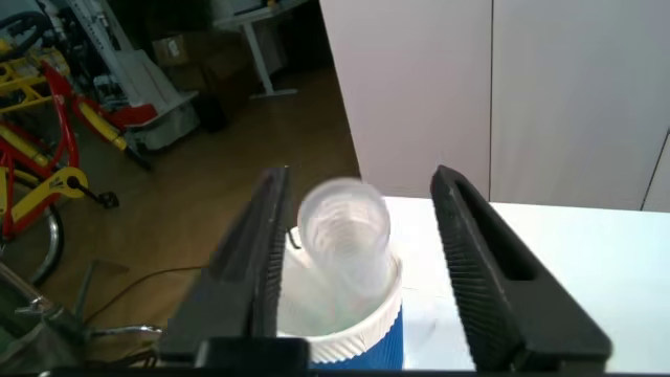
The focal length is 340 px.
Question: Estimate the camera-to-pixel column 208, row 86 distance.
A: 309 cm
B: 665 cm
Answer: A

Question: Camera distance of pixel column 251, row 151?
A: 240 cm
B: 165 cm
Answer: A

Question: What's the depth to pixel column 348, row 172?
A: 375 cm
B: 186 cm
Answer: B

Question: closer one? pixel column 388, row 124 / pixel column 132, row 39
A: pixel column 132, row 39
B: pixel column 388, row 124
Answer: B

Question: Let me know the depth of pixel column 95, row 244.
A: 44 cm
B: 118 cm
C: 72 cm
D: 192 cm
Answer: D

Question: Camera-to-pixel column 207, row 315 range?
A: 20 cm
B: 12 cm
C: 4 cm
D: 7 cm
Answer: D

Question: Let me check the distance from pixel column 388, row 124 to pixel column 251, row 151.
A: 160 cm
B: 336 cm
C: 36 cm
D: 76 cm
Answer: A

